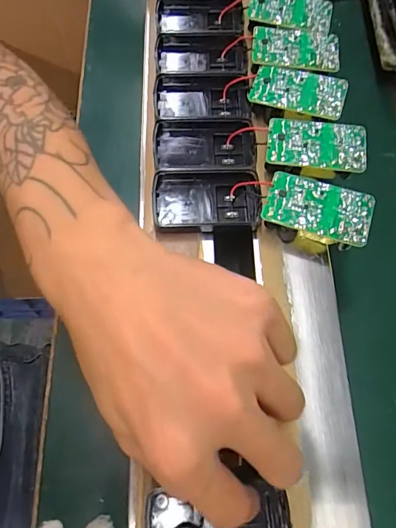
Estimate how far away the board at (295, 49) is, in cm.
30.6
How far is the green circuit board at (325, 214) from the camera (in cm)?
26.6
